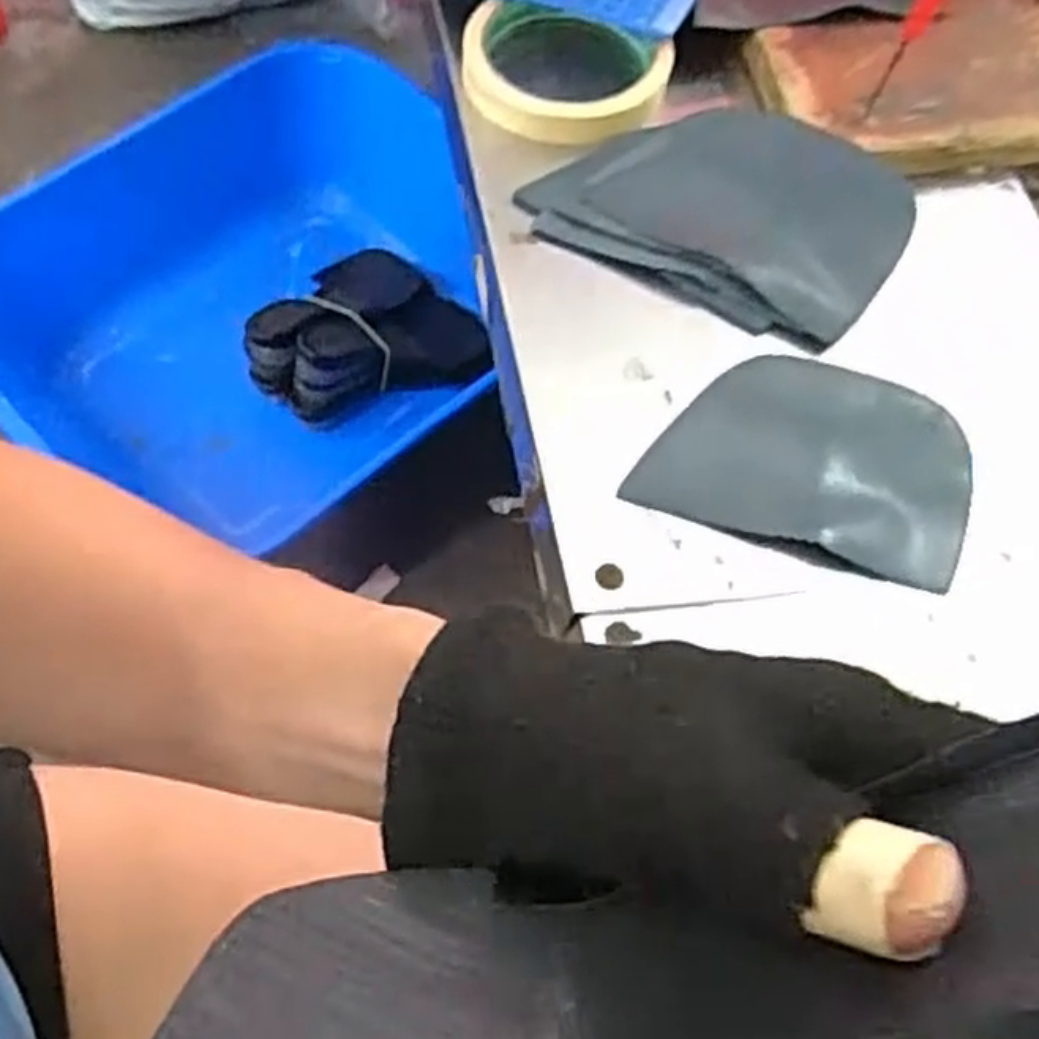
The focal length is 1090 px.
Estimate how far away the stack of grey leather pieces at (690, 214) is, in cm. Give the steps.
Edge pixels: (535, 179), (854, 323)
True size: about 14.8 cm
Apparent size = sqrt((854 - 535)^2 + (323 - 179)^2) = 350 px
Depth = focal length * true size / apparent size = 1090 * 14.8 / 350 = 46.1 cm
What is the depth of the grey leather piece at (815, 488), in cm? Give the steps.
Edge pixels: (642, 454), (962, 551)
True size: about 12.5 cm
Apparent size = sqrt((962 - 642)^2 + (551 - 454)^2) = 334 px
Depth = focal length * true size / apparent size = 1090 * 12.5 / 334 = 40.8 cm
